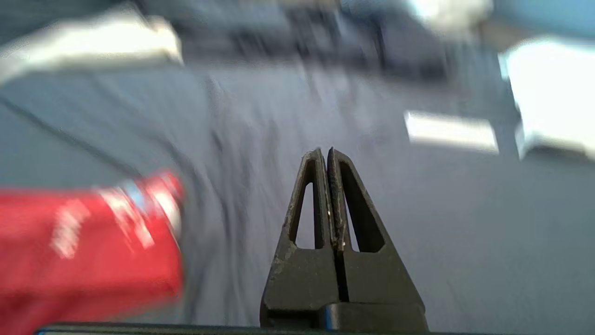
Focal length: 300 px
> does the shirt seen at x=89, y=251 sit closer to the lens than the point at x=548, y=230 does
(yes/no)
yes
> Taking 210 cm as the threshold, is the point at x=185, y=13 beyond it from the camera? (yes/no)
no
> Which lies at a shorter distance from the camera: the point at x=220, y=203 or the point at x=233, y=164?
the point at x=220, y=203
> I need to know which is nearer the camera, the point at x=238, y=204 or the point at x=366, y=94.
the point at x=238, y=204
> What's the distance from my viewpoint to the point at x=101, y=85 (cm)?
67.5 cm
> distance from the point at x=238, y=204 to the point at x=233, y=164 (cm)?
9.2 cm
